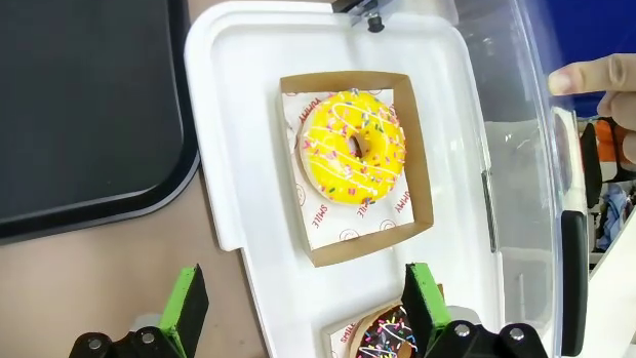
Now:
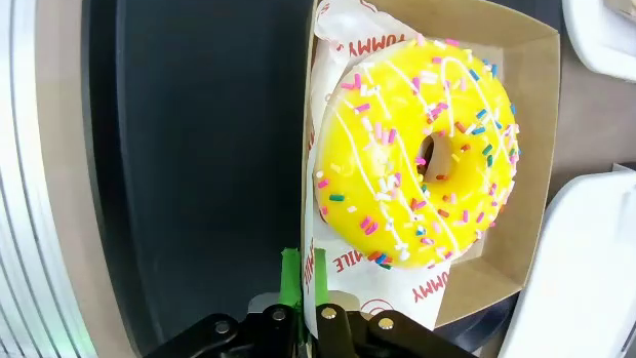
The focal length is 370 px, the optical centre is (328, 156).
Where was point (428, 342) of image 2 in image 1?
on the gripper
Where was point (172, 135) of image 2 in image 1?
out of view
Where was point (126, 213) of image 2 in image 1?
out of view
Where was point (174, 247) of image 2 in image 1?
out of view
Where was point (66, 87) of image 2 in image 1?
out of view
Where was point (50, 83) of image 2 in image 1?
out of view
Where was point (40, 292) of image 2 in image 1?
out of view
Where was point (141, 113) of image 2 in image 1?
out of view
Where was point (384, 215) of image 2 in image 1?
moved
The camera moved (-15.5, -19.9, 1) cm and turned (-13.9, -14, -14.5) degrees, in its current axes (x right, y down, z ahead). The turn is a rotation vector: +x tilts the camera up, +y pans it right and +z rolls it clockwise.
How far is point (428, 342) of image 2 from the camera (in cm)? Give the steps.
Match in image 1: it moves with the camera, so can't triangulate
Estimated depth ≈ 8.8 cm
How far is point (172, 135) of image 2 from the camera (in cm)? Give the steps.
Match in image 1: out of view, so can't triangulate
Estimated depth ≈ 16.8 cm
